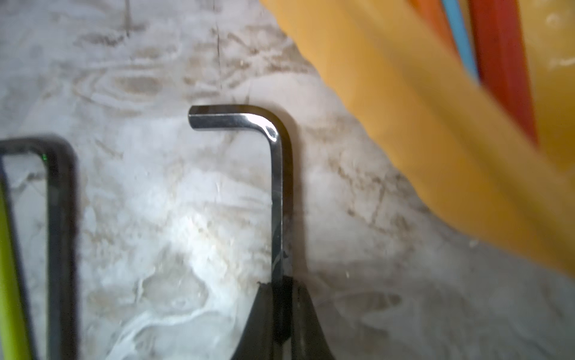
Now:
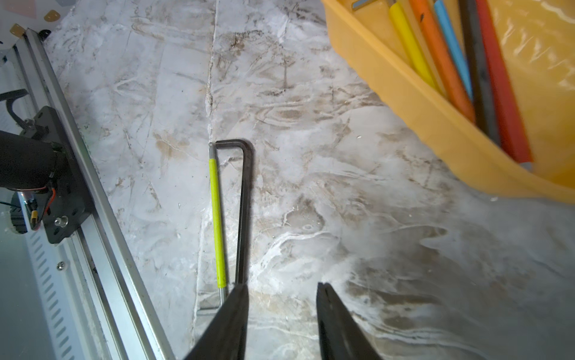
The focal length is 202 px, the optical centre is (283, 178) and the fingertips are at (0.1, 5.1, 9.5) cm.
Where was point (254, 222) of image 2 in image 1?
[84, 298]
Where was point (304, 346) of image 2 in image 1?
out of view
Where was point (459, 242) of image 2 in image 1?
[419, 316]
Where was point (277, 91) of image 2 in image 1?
[114, 35]
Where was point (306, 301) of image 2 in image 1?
out of view
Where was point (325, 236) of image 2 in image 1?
[210, 317]
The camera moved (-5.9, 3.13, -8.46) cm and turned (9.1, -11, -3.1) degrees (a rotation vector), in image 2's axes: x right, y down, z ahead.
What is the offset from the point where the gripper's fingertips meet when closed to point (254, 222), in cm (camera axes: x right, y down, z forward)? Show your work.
Same point in image 1: (84, 298)
Lens distortion: small
With the camera's turn undone = (84, 298) rotated by (-9.1, 11, 3.1) degrees = (128, 312)
Disparity in x = 128 - 254 = -126 px
Pixels from centre = 128 - 283 = -155 px
Depth = (focal length * move right - pixels from centre * move ahead) / disparity = (202 * (-5.9) - (-155) * (-8.46)) / (-126) = (-1191.8 - 1311.3) / (-126) = -2503.1 / (-126) = 19.9 cm
Right of the camera: about -2.8 cm
Down from the camera: about 4.0 cm
Offset = (right, down, depth) - fingertips = (-2.8, 4.0, 19.9) - (0.1, 5.1, 9.5) = (-2.9, -1.1, 10.4) cm
Would the fingertips close on that exact spot? no
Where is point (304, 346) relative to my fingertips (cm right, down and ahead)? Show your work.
Same point in image 1: out of view, so can't triangulate
Depth by eye: about 16.9 cm
Right of the camera: about 1.7 cm
Down from the camera: about 13.1 cm
Offset = (right, down, depth) - fingertips = (1.7, 13.1, 16.9) - (0.1, 5.1, 9.5) = (1.6, 8.0, 7.4) cm
Would the fingertips close on that exact spot? no
